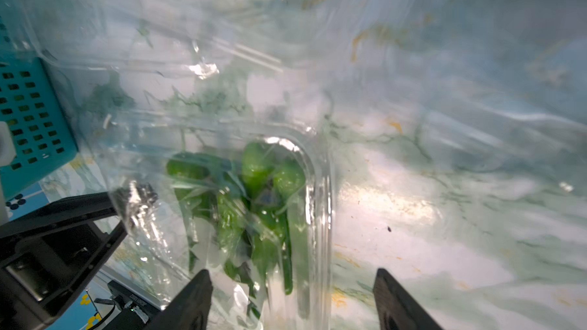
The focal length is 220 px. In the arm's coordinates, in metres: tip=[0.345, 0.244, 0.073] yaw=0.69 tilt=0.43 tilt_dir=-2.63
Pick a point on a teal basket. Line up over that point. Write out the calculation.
Teal basket: at (28, 102)
Spot straight below the gripper: (323, 203)
Offset right in the image ≈ -0.327 m
Offset up in the image ≈ 0.043 m
Image right, in the arm's axes = (cos(yaw), sin(yaw)) = (cos(0.69), sin(0.69)) = (0.771, 0.637)
Image up, in the arm's axes = (-sin(yaw), cos(yaw)) = (-0.637, 0.771)
Move = offset right × image right + offset up × image up = -0.327 × (0.771, 0.637) + 0.043 × (-0.637, 0.771) = (-0.280, -0.175) m
Goal = tip + move = (0.345, 0.244) + (-0.280, -0.175) = (0.065, 0.069) m
Length of the move = √((-0.280)² + (-0.175)²) = 0.330 m
Already lined up (within 0.02 m)? 0.330 ≥ 0.02, so no
